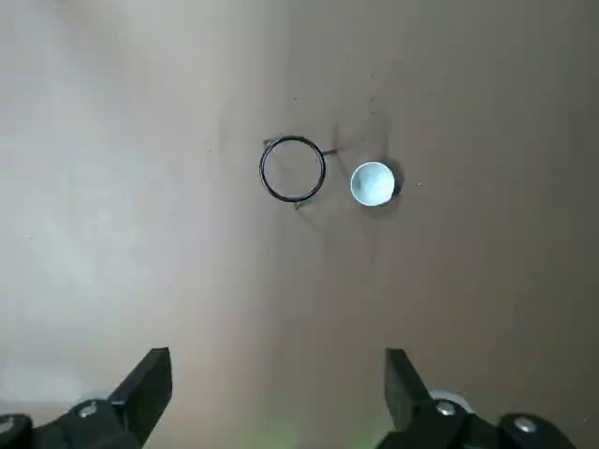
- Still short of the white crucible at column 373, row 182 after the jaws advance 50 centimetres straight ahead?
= No.
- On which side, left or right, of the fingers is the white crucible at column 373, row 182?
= right
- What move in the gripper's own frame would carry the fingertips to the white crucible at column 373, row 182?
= 12.0 centimetres to the right, then 7.4 centimetres up, then 41.9 centimetres forward.
